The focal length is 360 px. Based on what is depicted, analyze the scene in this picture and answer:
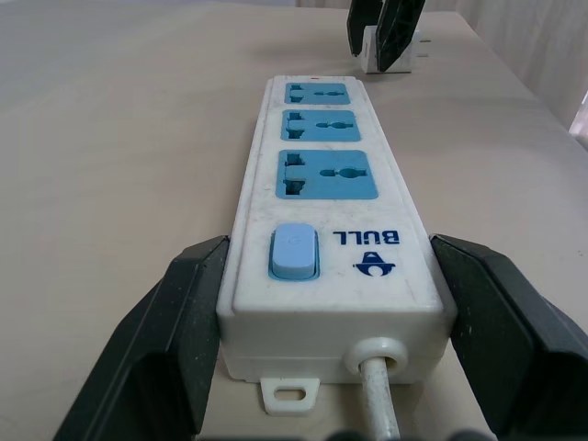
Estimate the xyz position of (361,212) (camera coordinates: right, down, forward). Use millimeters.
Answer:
(20, -3, 108)

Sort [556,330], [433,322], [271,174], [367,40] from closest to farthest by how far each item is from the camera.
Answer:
[556,330], [433,322], [271,174], [367,40]

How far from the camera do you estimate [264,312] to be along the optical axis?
80 millimetres

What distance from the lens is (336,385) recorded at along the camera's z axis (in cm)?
9.8

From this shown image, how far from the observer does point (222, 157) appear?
0.187 metres

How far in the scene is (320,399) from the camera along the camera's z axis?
97 millimetres

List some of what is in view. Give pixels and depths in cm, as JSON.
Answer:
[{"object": "strip", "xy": [325, 239], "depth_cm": 9.8}]

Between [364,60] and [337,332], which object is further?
[364,60]

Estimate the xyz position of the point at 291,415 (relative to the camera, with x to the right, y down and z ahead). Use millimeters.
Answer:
(-1, 52, 96)

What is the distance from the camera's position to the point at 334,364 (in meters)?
0.092

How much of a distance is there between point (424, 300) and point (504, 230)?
0.296 feet

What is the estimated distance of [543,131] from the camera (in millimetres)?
222

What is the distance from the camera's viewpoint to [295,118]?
173 millimetres

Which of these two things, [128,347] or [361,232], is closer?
[128,347]

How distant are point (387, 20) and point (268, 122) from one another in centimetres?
15.2

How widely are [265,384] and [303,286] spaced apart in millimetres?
32

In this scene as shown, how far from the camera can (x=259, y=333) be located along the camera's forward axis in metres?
0.084

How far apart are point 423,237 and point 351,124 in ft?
0.262
